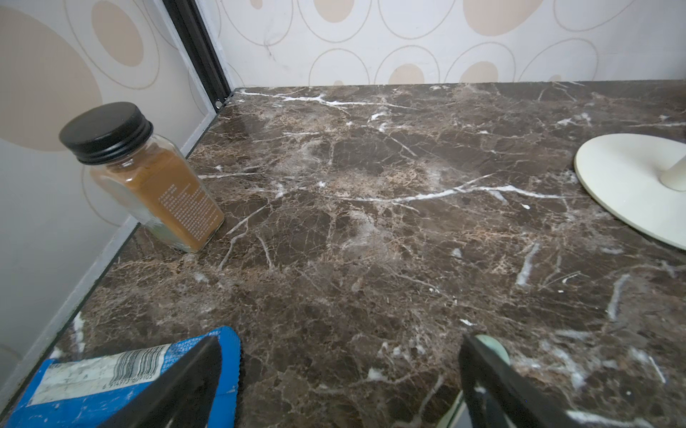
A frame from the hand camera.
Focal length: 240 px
- As seen in this image, should the gripper go up or down to move away from the jar?
- down
- Tell me which way the jar should move sideways to be centred in the frame.
- right
- As the picture shows it, must the blue snack wrapper be moved right or left so that it lines up with the unmoving gripper?
- right
- Based on this camera view, which vertical direction (up or down) moves the gripper away from the blue snack wrapper?
- up
